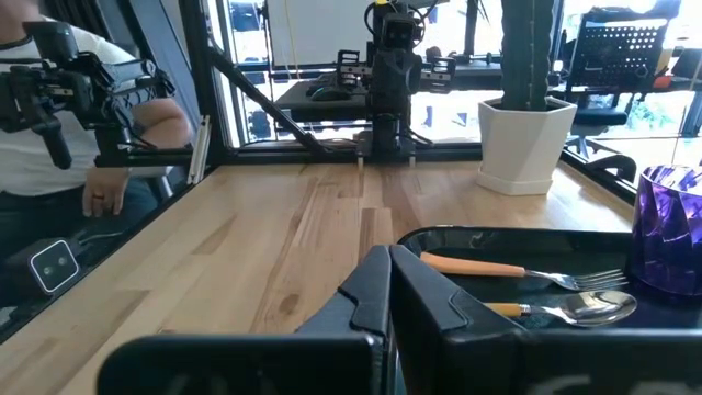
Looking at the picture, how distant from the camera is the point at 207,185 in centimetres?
66.9

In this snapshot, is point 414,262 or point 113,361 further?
point 414,262

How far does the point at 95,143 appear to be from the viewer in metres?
0.795

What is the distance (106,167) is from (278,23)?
237.3 cm

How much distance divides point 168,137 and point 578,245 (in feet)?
2.810

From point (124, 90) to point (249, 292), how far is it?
58.9 cm

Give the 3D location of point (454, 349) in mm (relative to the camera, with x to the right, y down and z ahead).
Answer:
(15, 23, 54)

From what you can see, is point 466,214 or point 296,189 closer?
point 466,214

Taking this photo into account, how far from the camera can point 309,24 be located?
9.111 ft

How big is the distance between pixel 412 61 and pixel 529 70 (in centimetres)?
17.4

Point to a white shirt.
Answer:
(43, 154)

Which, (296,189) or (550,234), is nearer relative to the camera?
(550,234)

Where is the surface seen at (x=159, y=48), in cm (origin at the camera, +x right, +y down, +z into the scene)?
(-144.6, -109.5, 258.0)

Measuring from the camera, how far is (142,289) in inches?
15.25

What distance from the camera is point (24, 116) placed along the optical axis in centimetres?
55.3

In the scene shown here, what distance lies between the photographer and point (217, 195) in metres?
0.622

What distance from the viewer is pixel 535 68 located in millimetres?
527

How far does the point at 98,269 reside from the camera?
0.423 m
